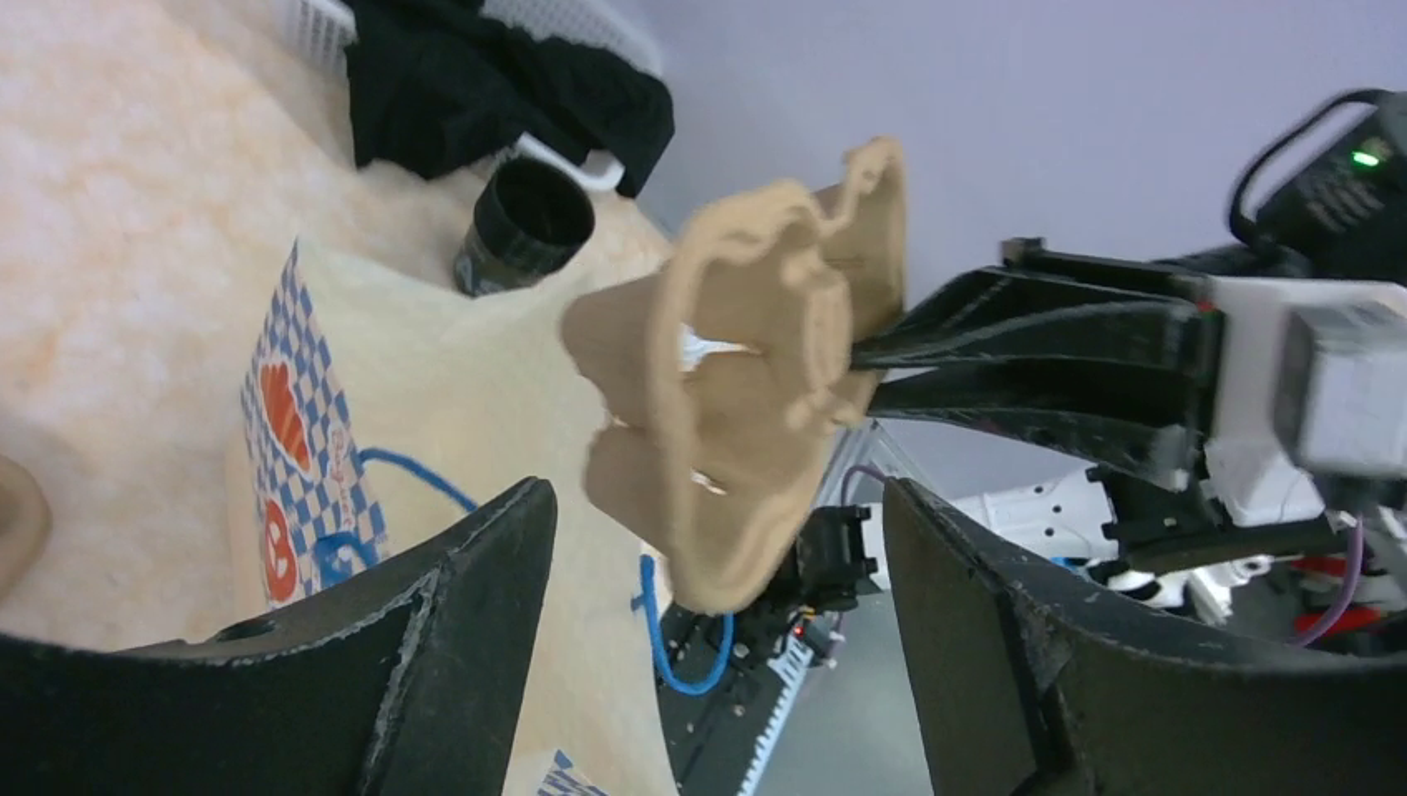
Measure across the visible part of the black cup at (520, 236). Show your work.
Physical size ≈ 8.0 cm
Endpoints: (475, 210), (565, 263)
Apparent size = sqrt((565 - 475)^2 + (263 - 210)^2) = 104 px
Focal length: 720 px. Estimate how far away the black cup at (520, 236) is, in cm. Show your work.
Depth = focal length * physical size / apparent size = 720 * 8.0 / 104 = 55.4 cm
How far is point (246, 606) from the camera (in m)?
0.453
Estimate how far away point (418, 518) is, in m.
0.283
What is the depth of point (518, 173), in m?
0.584
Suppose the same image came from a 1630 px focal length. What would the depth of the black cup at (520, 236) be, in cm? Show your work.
Depth = focal length * physical size / apparent size = 1630 * 8.0 / 104 = 125.4 cm
